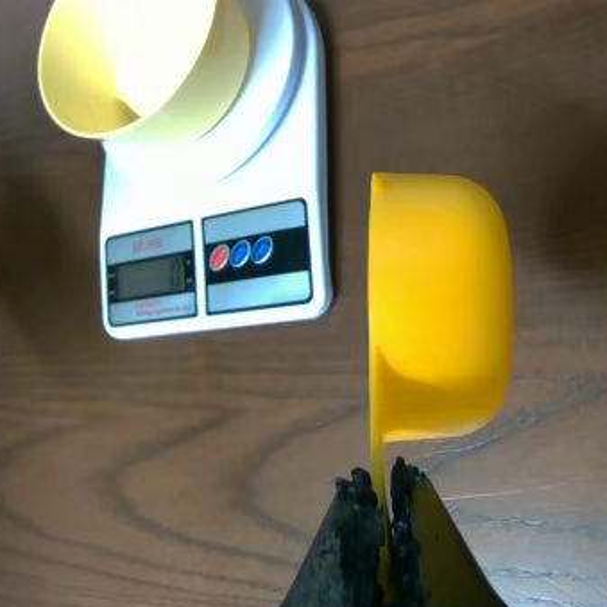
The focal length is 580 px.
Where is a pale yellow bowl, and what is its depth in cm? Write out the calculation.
Position in the image: (142, 65)
Edges: (38, 69), (246, 69)
Apparent size = 246 − 38 = 208 px
Real size ≈ 11.2 cm
Depth = focal length × real size ÷ apparent size = 580 × 11.2 ÷ 208 = 31.2 cm
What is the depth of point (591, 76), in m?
0.274
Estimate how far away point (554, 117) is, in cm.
27.8
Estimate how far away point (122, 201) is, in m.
0.350
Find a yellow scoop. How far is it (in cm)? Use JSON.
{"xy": [439, 278], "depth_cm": 9.9}
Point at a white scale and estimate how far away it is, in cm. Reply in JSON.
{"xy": [213, 221], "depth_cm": 32.1}
